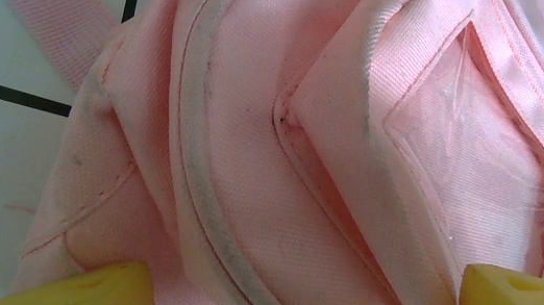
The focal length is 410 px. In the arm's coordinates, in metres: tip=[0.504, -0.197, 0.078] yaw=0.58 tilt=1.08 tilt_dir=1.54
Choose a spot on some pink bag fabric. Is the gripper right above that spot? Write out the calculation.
Pink bag fabric: at (283, 181)
Spot straight below the gripper: (305, 284)
Gap right in the image: about -0.011 m
Gap up in the image: about 0.022 m
Image right, in the arm's axes = (cos(yaw), sin(yaw)) = (cos(0.58), sin(0.58)) = (0.836, 0.548)
Image up, in the arm's axes = (-sin(yaw), cos(yaw)) = (-0.548, 0.836)
Move = gap right * image right + gap up * image up = -0.011 * (0.836, 0.548) + 0.022 * (-0.548, 0.836) = (-0.021, 0.012) m
Goal = tip + move = (0.504, -0.197) + (-0.021, 0.012) = (0.483, -0.185) m
Distance to move = sqrt((-0.021)^2 + 0.012^2) = 0.024 m
Lined up (within 0.02 m)? 0.024 >= 0.02, so no
